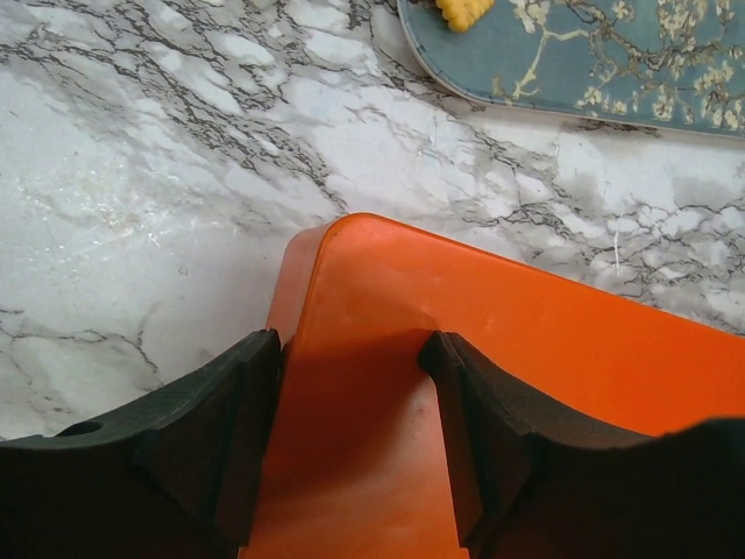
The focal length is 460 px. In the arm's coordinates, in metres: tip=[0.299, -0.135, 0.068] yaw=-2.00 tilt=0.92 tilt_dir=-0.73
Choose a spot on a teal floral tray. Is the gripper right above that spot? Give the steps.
Teal floral tray: at (650, 63)
Where the gripper would land: (355, 343)
Offset right in the image ≈ 0.193 m
Offset up in the image ≈ 0.145 m
Image right, in the arm's axes = (cos(yaw), sin(yaw)) = (cos(-2.00), sin(-2.00)) = (-0.416, -0.909)
Image up, in the arm's axes = (-sin(yaw), cos(yaw)) = (0.909, -0.416)
Move = offset right * image right + offset up * image up = 0.193 * (-0.416, -0.909) + 0.145 * (0.909, -0.416) = (0.052, -0.236) m
New position = tip + move = (0.299, -0.135) + (0.052, -0.236) = (0.351, -0.371) m
Distance to move = sqrt(0.052^2 + (-0.236)^2) = 0.242 m
Lined up (within 0.02 m)? 0.242 >= 0.02, so no
